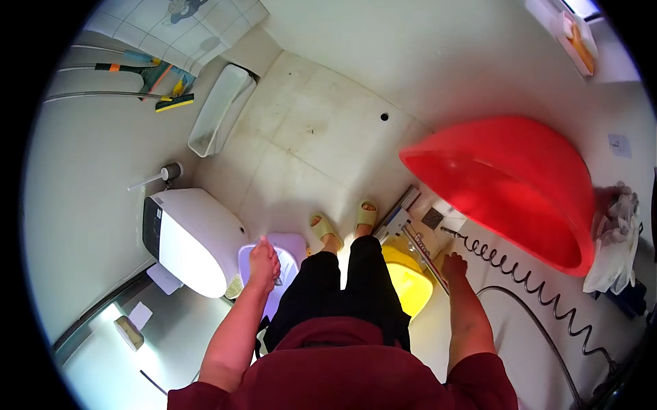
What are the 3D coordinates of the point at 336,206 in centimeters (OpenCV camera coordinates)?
(-5.4, -4.1, 112.9)

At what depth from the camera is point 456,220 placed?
1.08 m

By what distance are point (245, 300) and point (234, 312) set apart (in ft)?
0.12

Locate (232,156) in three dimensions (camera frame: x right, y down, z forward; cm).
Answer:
(-66.6, -33.7, 107.8)

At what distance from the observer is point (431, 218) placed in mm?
1125

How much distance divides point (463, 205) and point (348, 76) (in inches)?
34.80

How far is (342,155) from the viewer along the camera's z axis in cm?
106.2

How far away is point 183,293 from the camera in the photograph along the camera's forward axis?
0.97 m

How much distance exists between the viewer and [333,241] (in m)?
1.09

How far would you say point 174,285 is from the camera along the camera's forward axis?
36.80 inches

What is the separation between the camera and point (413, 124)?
3.320ft

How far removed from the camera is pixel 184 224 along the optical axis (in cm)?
80.4

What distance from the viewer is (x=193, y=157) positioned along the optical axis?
3.441 feet

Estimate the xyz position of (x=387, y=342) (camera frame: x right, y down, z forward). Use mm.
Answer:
(80, 251, 353)

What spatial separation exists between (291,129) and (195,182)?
2.482 feet
